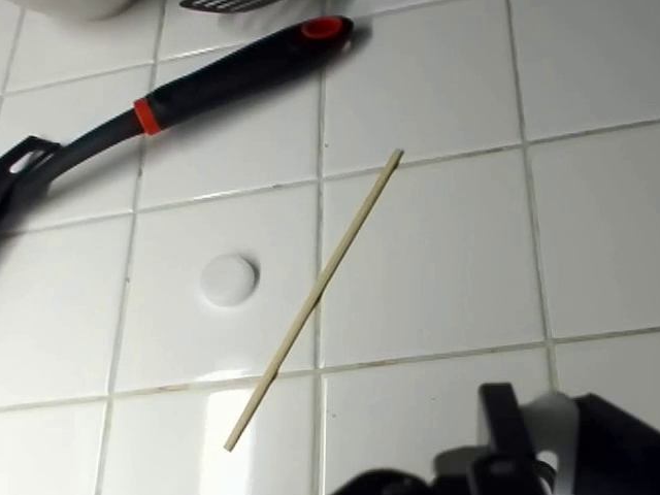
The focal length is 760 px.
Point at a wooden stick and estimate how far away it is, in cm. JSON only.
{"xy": [388, 170], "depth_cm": 40.4}
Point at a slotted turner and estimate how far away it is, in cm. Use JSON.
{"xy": [223, 0], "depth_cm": 47.5}
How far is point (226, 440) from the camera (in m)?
0.36
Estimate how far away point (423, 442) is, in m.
0.34
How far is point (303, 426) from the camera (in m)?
0.36
